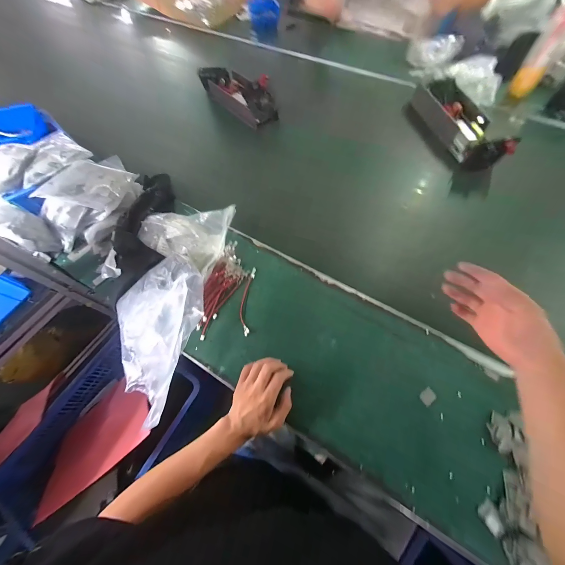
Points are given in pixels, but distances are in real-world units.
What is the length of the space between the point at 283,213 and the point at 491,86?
76.6cm

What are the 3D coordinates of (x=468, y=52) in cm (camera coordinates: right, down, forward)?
(65.3, -80.9, 86.6)

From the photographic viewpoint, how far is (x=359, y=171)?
94.0 cm

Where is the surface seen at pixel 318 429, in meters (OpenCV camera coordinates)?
(0.069, 0.280, 0.468)

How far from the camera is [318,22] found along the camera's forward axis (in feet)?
3.508

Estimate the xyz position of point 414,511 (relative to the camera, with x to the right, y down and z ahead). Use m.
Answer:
(0.197, 0.341, 0.367)

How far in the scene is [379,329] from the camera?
489 millimetres

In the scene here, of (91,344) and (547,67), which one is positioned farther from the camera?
(91,344)

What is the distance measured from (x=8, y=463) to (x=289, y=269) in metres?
1.088

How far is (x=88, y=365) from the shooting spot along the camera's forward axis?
906mm

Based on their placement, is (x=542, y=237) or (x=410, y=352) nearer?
(x=410, y=352)

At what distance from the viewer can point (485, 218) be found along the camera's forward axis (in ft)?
3.954

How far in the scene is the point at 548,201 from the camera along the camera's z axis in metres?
0.982

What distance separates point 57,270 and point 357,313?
66.1cm

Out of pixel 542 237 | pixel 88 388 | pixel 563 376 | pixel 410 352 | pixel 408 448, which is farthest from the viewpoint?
pixel 542 237

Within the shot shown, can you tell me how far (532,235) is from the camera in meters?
1.047

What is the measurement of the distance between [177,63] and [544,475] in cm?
191.2

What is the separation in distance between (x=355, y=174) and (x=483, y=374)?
0.774 metres

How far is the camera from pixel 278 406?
416mm

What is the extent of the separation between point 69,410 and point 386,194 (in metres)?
1.396

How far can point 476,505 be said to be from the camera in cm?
36.8

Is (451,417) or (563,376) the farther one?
(451,417)

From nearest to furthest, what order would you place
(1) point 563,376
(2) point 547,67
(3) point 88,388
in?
(1) point 563,376, (2) point 547,67, (3) point 88,388
